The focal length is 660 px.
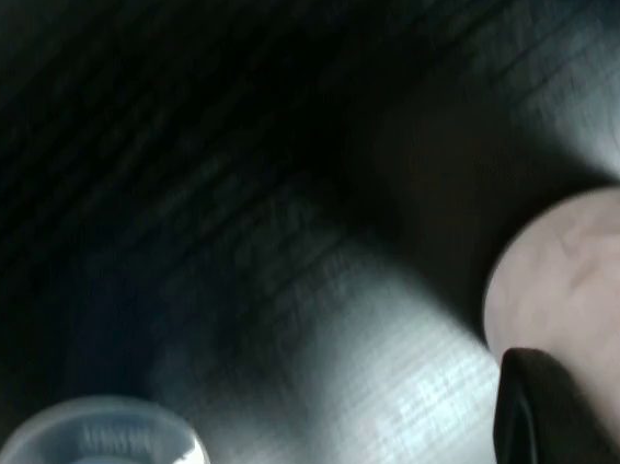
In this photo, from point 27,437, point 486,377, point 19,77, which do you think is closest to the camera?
point 19,77

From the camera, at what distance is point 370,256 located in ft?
0.562

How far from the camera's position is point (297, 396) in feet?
0.588

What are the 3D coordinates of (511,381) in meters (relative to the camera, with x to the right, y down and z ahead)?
(0.033, 0.025, 0.111)

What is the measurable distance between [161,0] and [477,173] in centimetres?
8.6

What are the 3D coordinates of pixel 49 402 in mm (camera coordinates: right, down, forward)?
(-64, 42, 165)

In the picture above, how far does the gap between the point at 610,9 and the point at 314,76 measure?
7.4cm

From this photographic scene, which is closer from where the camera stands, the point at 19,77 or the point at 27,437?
the point at 19,77

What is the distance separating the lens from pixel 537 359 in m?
0.109

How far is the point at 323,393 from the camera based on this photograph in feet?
0.584

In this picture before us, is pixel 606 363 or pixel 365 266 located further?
pixel 365 266

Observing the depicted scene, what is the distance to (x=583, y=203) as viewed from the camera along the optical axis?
6.41 inches

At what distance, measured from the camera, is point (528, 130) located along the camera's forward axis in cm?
16.9

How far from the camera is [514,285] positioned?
15.8 centimetres

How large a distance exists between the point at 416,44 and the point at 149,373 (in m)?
0.104

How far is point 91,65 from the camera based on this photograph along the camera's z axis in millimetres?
145

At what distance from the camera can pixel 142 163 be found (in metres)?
0.153

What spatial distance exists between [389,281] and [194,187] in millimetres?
56

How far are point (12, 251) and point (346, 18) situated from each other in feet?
0.306

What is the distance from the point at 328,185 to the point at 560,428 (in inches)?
3.49

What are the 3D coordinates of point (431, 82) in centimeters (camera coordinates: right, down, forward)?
(2.9, -3.6, 16.0)

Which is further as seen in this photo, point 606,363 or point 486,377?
point 486,377

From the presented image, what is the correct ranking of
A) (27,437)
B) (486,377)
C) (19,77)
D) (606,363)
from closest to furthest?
(606,363), (19,77), (27,437), (486,377)
